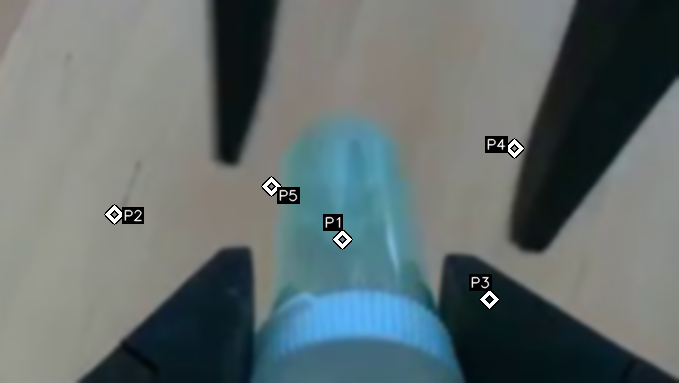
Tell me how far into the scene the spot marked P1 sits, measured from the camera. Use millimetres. From where the picture was taken, the spot marked P1 is about 113 mm away.
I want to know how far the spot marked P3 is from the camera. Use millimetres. The range from the camera to the spot marked P3 is 91 mm.
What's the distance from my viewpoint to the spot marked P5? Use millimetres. Relative to the camera, the spot marked P5 sits at a depth of 363 mm.
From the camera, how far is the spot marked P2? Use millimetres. The spot marked P2 is at a depth of 347 mm.
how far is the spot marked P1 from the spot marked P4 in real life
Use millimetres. As the crow flies, the spot marked P4 to the spot marked P1 is 292 mm.
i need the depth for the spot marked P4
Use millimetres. The spot marked P4 lies at roughly 392 mm from the camera.
